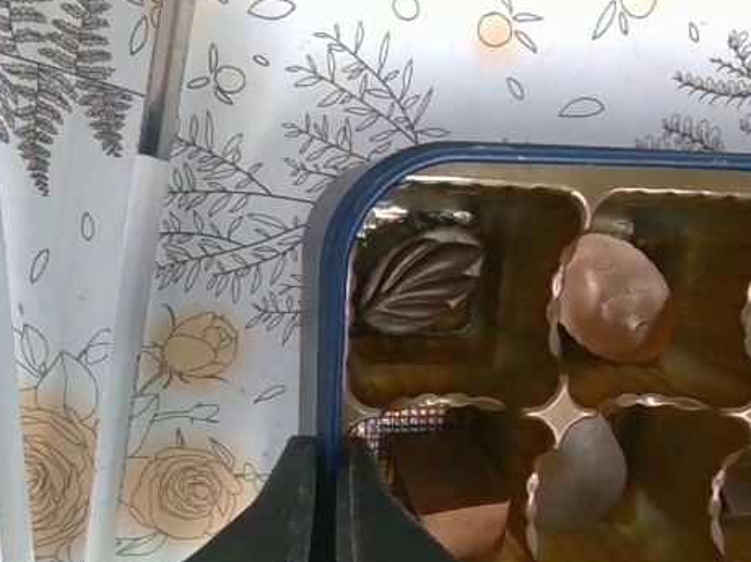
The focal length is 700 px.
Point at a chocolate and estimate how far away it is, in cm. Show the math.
Position in the image: (616, 294)
Opposite edges: (617, 239), (617, 361)
Apparent size = 361 − 239 = 122 px
Real size ≈ 2.6 cm
Distance = focal length × real size ÷ apparent size = 700 × 2.6 ÷ 122 = 14.9 cm
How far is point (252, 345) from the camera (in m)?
0.176
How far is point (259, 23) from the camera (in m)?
0.161
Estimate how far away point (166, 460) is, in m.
0.180
